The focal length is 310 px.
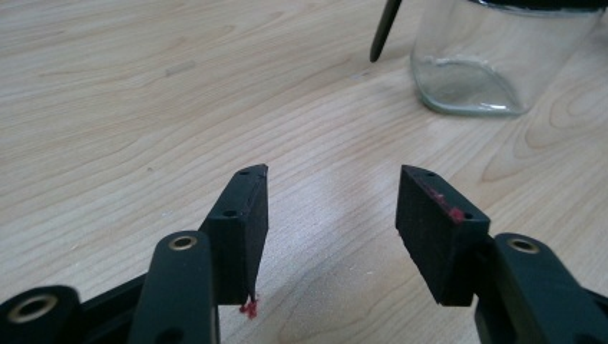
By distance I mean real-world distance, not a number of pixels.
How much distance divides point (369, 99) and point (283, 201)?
97mm

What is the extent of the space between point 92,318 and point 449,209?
0.255ft

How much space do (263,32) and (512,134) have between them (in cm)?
19.7

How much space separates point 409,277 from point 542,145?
0.125 m

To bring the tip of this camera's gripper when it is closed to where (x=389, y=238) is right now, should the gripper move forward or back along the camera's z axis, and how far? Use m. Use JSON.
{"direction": "forward", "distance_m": 0.026}

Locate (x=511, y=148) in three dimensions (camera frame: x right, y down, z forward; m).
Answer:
(0.120, -0.014, 0.180)

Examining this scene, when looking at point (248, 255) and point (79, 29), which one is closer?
point (248, 255)

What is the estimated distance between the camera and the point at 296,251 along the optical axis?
0.134 m

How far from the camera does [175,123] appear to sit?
18.2 centimetres

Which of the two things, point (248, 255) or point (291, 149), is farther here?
point (291, 149)

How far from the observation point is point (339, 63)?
0.753 ft

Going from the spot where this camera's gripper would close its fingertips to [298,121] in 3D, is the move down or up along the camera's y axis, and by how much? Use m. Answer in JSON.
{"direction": "up", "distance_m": 0.038}

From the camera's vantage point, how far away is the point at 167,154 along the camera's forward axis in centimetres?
16.6

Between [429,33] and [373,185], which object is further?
[429,33]

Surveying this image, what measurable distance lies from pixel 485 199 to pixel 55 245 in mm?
199

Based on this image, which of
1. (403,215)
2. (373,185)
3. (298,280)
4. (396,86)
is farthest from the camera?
(396,86)

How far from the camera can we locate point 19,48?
0.741ft

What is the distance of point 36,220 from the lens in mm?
138

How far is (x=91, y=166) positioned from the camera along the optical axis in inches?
6.23

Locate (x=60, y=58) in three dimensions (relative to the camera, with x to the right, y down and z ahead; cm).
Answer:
(-17.3, -8.2, 22.0)

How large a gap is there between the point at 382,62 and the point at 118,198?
19.5 centimetres

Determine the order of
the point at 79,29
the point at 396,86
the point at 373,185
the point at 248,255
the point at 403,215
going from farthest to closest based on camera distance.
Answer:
the point at 79,29
the point at 396,86
the point at 373,185
the point at 403,215
the point at 248,255

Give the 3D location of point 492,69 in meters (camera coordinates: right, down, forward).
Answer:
(0.106, -0.058, 0.174)

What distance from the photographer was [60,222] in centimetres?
13.8

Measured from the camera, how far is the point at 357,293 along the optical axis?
123 millimetres

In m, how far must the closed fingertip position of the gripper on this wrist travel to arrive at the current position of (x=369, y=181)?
0.052

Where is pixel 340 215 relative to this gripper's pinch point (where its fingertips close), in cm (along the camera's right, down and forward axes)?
(0.7, 1.3, 3.3)
